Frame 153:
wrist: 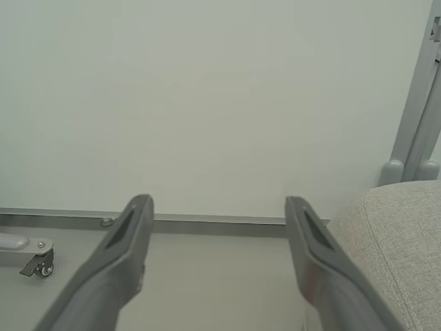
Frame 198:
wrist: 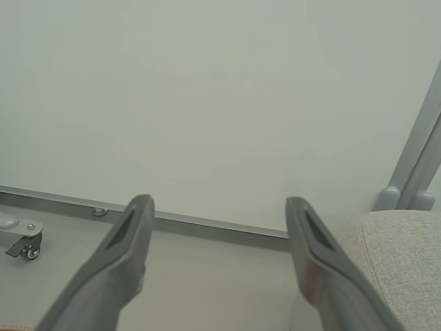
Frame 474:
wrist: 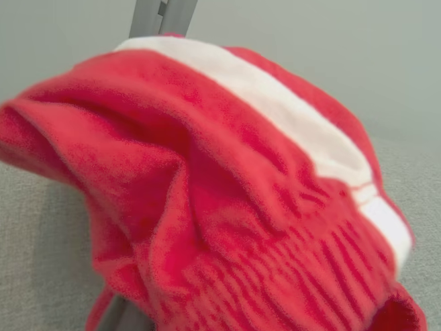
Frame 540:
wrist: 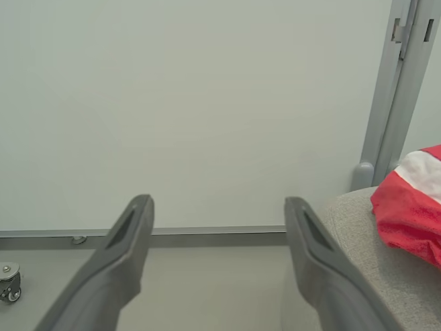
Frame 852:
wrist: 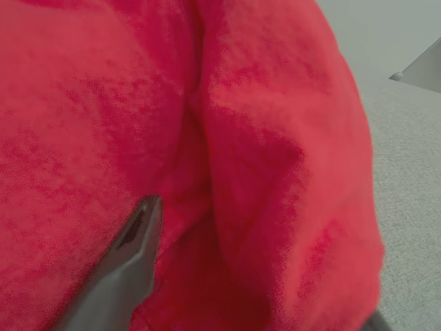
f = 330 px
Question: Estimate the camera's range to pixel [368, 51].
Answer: Close to 777 millimetres.

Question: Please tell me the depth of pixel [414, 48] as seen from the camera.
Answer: About 803 millimetres.

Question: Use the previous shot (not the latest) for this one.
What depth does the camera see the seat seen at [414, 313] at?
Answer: Approximately 247 millimetres.

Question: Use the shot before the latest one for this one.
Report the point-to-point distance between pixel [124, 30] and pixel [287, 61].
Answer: Close to 277 millimetres.

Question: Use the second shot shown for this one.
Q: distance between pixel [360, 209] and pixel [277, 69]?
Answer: That's roughly 346 millimetres.

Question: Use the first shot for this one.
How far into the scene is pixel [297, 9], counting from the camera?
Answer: Pixel [297, 9] sits about 547 millimetres away.

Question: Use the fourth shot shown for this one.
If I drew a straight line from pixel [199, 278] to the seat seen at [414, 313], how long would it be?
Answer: I get 516 millimetres.

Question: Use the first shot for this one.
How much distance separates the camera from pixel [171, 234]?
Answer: It's roughly 826 millimetres from the lens.

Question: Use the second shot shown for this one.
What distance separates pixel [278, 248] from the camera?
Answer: It's roughly 809 millimetres from the lens.

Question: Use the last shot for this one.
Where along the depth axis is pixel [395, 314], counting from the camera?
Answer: Its depth is about 180 millimetres.

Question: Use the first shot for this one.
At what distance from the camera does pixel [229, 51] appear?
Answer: Somewhere near 585 millimetres.

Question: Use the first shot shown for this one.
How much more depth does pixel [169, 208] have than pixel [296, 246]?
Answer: Just about 673 millimetres.

